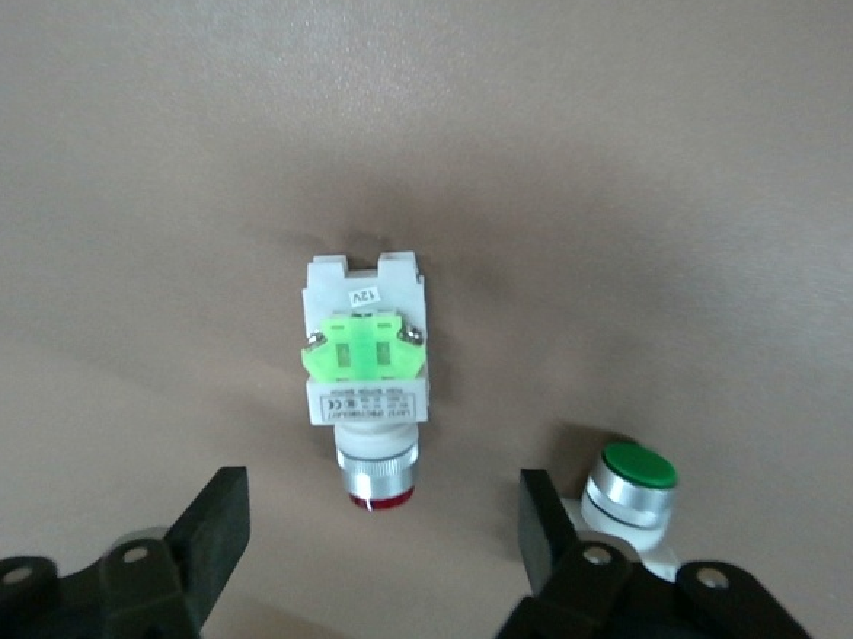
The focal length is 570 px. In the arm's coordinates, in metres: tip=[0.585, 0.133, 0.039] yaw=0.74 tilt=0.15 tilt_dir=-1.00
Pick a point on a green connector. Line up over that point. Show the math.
Green connector: pixel (352, 348)
Going straight down, the gripper lands at: (387, 472)
Error right in the image ≈ -0.008 m
Error up in the image ≈ 0.043 m
Image right, in the arm's axes = (cos(yaw), sin(yaw)) = (cos(0.74), sin(0.74)) = (0.738, 0.674)
Image up, in the arm's axes = (-sin(yaw), cos(yaw)) = (-0.674, 0.738)
Move = error right × image right + error up × image up = -0.008 × (0.738, 0.674) + 0.043 × (-0.674, 0.738) = (-0.035, 0.026) m
New position = tip + move = (0.585, 0.133) + (-0.035, 0.026) = (0.550, 0.159) m
Distance to move = √((-0.035)² + 0.026²) = 0.044 m
Lined up before moving (within 0.02 m)? 0.044 ≥ 0.02, so no
